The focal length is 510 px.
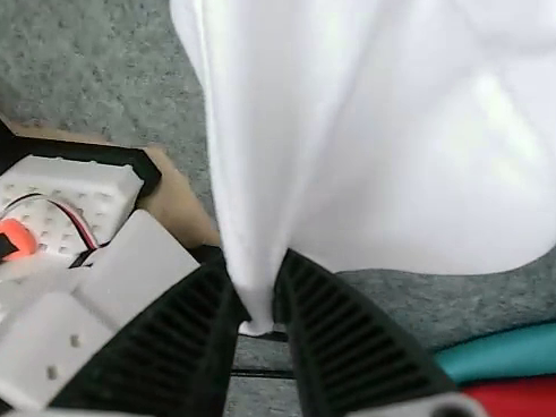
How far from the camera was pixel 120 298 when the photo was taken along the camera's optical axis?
0.185 meters

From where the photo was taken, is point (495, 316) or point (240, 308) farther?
point (495, 316)

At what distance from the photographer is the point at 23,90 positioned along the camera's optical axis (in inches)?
7.96

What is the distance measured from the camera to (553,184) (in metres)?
0.152

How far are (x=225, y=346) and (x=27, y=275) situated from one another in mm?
134

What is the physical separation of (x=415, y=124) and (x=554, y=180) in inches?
1.75

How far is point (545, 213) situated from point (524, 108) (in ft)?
0.116

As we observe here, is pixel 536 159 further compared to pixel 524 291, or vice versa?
pixel 524 291

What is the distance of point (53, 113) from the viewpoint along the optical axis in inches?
8.08

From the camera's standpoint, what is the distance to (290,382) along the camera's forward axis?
0.266m

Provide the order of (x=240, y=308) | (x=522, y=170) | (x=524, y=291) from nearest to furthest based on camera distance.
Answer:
1. (x=240, y=308)
2. (x=522, y=170)
3. (x=524, y=291)

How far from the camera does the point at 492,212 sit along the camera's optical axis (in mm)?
164

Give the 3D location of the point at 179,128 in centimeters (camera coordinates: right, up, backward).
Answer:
(-3.7, 3.0, -19.3)

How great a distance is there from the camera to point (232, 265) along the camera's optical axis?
0.128m

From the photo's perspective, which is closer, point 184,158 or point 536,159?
point 536,159

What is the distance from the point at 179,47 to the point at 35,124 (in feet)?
0.256

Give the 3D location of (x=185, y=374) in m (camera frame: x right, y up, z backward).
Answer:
(-0.016, -0.029, -0.092)

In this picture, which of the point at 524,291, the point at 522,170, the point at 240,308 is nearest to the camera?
the point at 240,308

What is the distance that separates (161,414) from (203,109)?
12.3 centimetres

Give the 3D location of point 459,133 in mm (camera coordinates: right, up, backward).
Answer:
(55, 23, -154)

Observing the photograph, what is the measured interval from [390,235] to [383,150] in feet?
0.108

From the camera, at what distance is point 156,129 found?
0.197m

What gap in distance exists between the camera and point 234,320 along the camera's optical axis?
0.376 ft
